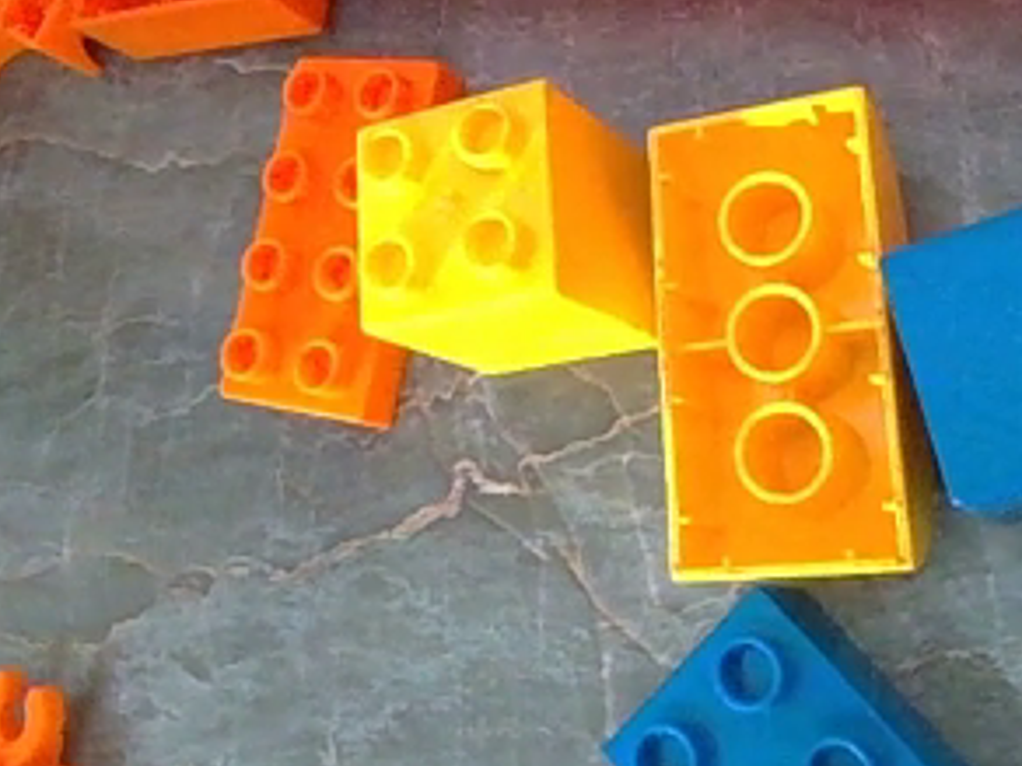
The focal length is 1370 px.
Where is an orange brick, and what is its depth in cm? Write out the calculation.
Location: (299, 355)
Endpoints: (303, 410), (370, 60)
Size in the image = sqrt((370 - 303)^2 + (410 - 60)^2) = 356 px
True size ≈ 6.3 cm
Distance from the camera = focal length * true size / size in the image = 1370 * 6.3 / 356 = 24.2 cm
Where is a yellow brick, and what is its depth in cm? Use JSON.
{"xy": [498, 201], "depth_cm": 19.0}
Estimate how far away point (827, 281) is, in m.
0.186
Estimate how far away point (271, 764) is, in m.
0.228
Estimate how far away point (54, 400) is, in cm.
27.4
